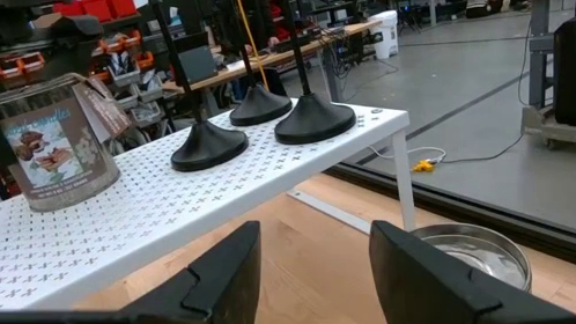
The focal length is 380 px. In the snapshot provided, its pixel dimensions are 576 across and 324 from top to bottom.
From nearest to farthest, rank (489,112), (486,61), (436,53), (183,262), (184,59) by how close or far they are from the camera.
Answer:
(183,262)
(184,59)
(489,112)
(486,61)
(436,53)

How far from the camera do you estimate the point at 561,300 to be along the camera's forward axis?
269 millimetres

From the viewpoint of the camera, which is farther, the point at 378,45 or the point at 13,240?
the point at 378,45

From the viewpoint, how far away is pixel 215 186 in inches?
10.11

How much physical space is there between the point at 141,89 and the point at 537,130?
2.285 metres

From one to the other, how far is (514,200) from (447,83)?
214.8 centimetres

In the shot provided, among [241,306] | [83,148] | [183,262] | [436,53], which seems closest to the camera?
[241,306]

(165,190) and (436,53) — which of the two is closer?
(165,190)

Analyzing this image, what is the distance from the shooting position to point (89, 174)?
11.39 inches

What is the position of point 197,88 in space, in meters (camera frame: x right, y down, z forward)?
(-0.544, -0.438, 2.228)

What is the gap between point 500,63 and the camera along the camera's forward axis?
12.622 feet

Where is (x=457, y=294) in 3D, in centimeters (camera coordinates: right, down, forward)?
(2.9, 2.2, 6.3)

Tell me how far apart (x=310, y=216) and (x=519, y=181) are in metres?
1.847

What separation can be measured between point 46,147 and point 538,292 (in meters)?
0.381

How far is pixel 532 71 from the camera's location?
2.359 metres

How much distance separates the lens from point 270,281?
1.176ft

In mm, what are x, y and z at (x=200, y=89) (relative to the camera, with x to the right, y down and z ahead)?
(-529, -435, 2252)

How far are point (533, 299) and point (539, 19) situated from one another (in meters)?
2.814

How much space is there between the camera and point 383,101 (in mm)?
3619

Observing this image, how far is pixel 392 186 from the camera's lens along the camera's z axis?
17.88 inches

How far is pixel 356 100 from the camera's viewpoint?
3867 mm

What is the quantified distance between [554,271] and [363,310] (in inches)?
5.96

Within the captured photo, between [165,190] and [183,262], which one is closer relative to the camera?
[165,190]
